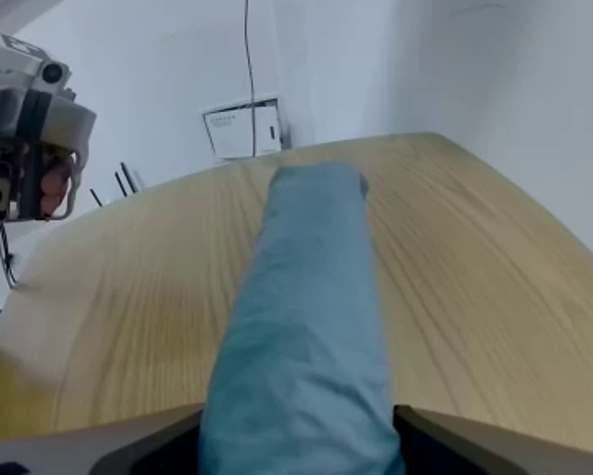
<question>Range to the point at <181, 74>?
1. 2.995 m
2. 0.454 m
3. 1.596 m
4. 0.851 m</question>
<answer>4</answer>
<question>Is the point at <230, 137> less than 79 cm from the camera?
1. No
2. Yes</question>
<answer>1</answer>
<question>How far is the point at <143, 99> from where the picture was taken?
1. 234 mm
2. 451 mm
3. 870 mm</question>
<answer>3</answer>
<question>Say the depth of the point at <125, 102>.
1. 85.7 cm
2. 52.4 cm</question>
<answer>1</answer>
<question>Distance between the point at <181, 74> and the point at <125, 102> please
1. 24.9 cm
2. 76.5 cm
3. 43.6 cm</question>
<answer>1</answer>
